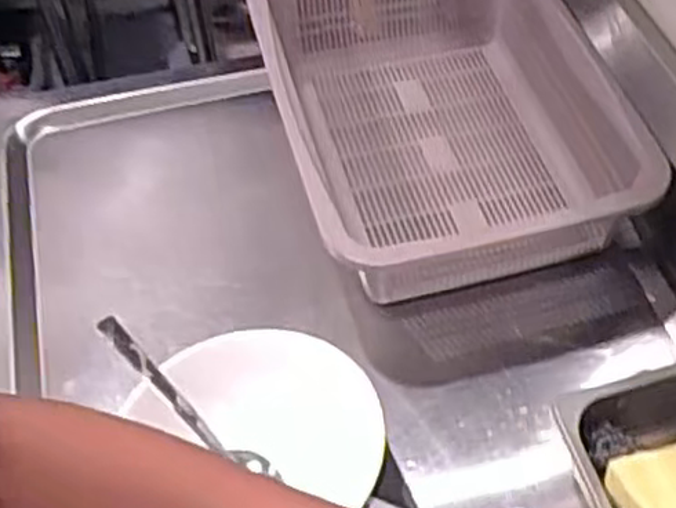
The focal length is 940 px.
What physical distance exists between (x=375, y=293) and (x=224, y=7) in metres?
0.95

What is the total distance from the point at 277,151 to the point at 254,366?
233 millimetres

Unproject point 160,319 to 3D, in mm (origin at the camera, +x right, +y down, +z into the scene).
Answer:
(-145, 54, 820)

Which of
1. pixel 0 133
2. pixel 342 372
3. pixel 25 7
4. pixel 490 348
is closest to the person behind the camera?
pixel 342 372

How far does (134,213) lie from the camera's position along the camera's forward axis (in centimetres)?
87.2

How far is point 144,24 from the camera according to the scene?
2.31m

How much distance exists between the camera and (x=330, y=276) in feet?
2.56

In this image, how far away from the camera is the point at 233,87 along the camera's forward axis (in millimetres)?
942

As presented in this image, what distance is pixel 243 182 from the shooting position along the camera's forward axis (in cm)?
84.5

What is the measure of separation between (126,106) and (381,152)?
0.828 feet

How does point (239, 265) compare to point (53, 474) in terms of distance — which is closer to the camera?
point (53, 474)

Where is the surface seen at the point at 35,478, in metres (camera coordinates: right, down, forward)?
(-0.114, 0.085, 0.385)

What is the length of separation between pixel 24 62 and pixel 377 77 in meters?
1.07

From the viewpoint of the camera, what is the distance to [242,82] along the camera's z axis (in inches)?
36.88

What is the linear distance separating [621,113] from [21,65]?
4.280ft

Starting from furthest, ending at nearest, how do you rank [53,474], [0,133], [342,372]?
[0,133], [342,372], [53,474]

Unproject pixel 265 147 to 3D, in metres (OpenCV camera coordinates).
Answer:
(-0.062, -0.095, 0.842)

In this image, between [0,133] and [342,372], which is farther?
[0,133]

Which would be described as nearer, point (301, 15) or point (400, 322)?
point (400, 322)

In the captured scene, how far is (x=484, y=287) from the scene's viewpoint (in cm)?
79.3

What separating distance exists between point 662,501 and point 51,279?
545mm

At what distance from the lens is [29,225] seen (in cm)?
90.2

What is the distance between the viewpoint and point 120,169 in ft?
2.98
